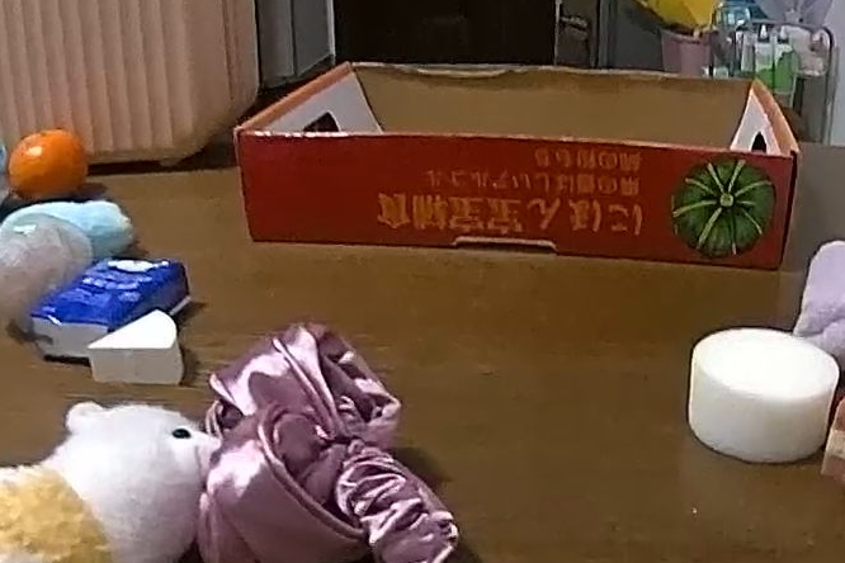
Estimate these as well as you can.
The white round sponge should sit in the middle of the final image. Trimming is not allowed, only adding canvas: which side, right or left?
right
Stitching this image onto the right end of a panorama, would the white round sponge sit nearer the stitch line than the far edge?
no
